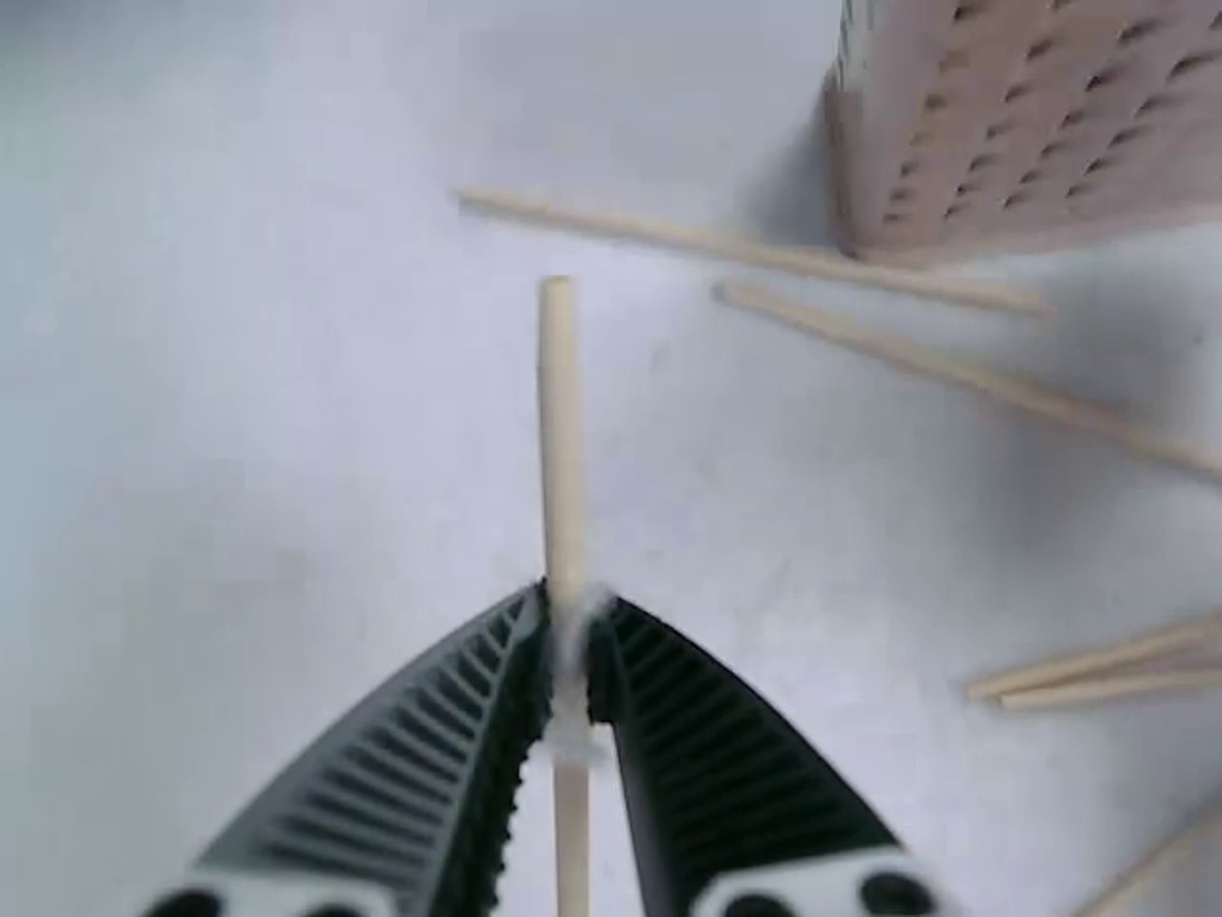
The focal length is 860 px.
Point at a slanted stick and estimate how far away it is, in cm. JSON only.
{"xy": [808, 262], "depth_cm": 27.5}
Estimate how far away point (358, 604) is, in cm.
29.7
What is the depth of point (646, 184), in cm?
29.0
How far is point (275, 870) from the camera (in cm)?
7.8
